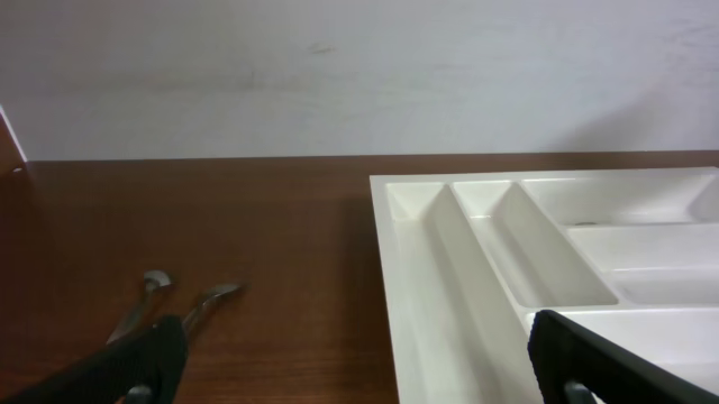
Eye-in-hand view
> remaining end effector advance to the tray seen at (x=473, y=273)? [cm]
19.9 centimeters
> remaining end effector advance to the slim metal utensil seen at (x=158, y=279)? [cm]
21.3 centimeters
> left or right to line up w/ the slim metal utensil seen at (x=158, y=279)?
left
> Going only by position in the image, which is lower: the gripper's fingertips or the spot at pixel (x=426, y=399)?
the spot at pixel (x=426, y=399)
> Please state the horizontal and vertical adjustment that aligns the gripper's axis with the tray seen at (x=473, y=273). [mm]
right: 103 millimeters / down: 131 millimeters
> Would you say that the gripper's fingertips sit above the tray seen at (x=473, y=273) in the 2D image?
no
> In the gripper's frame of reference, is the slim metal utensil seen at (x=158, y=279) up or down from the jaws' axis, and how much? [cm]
down: 15.1 centimeters
